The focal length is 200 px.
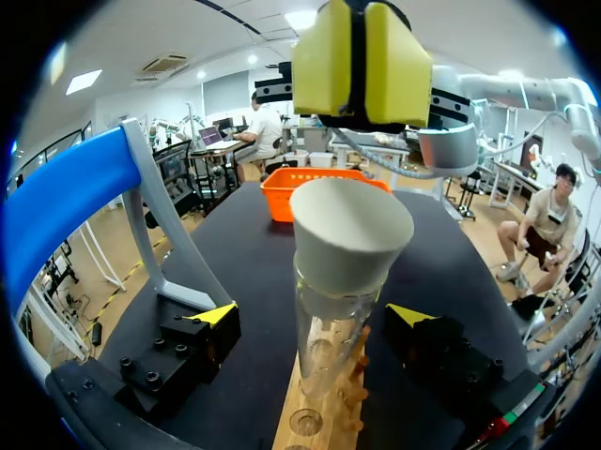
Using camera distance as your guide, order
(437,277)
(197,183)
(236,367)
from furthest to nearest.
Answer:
(197,183), (437,277), (236,367)

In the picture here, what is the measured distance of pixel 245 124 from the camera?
463.0 cm

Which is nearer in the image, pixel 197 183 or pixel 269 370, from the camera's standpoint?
pixel 269 370

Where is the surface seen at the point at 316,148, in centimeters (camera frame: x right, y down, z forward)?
(13.1, -163.9, 355.4)

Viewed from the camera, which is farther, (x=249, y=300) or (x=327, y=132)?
(x=327, y=132)

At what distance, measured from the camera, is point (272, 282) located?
1.007 ft

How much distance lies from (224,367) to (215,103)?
6.376m

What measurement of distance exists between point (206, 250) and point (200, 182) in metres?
2.117

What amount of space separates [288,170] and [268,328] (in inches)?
15.90

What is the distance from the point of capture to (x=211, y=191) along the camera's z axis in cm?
189.8

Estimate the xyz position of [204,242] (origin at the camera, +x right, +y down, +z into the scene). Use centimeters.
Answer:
(-23.1, 1.7, 39.3)

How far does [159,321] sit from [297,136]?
4090 mm

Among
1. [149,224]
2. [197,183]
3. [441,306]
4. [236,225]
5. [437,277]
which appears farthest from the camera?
[197,183]

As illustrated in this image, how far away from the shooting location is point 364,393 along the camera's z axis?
147 mm

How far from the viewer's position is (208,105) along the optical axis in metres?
4.427

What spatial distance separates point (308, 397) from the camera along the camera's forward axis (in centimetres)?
15.0

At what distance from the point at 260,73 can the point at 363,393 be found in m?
5.922

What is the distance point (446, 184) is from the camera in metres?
3.013

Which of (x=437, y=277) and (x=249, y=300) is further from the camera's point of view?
(x=437, y=277)

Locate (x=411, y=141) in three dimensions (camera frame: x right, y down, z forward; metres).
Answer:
(2.279, -2.098, 3.700)

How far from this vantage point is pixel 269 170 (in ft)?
5.533

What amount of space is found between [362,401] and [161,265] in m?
0.420

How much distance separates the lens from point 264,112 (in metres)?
1.966
